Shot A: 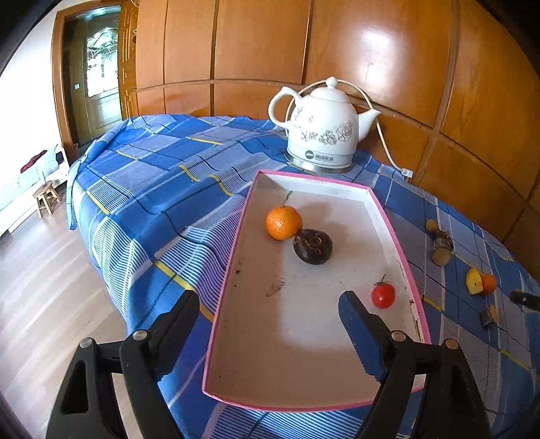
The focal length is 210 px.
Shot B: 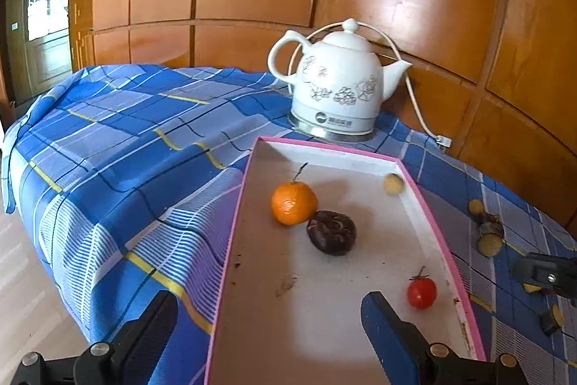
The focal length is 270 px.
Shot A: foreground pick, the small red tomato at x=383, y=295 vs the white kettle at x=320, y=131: the small red tomato
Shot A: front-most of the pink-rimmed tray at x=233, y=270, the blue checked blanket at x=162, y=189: the pink-rimmed tray
